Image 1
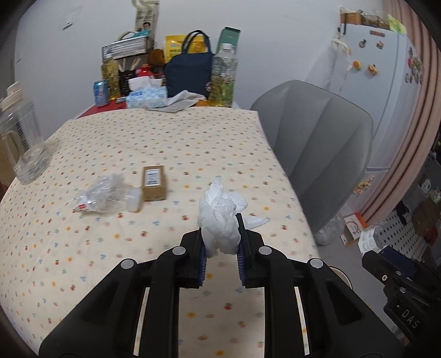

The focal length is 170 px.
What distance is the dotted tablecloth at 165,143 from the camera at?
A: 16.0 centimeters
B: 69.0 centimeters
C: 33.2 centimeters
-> C
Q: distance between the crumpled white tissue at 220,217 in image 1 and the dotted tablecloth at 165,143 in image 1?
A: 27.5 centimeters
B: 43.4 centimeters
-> A
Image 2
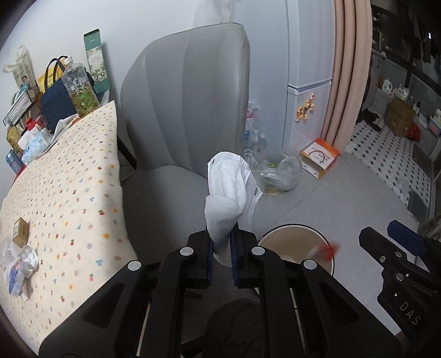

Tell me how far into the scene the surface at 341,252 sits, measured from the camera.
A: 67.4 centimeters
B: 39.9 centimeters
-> A
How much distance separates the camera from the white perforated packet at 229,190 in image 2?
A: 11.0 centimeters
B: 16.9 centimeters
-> A
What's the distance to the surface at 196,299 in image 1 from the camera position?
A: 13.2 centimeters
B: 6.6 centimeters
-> A
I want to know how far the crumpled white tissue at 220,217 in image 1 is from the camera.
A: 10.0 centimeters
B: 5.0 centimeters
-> A
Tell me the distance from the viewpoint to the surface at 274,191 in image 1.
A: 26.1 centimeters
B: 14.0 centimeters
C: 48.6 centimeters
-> A
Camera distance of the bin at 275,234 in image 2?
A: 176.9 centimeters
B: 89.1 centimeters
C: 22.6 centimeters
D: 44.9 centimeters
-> D
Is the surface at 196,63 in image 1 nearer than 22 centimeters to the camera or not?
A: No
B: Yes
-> A
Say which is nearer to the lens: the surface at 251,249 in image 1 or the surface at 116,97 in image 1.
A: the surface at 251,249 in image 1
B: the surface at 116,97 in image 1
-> A
